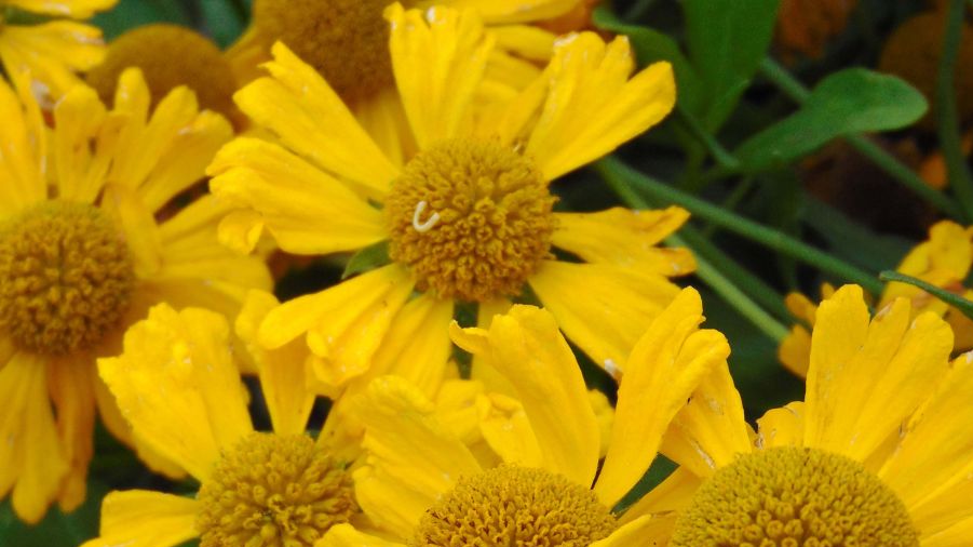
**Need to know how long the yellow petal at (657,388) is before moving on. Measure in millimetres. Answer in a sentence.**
The estimated length of the yellow petal at (657,388) is 18 millimetres.

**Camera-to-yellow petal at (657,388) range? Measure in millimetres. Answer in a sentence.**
The yellow petal at (657,388) appears at a camera distance of 174 millimetres.

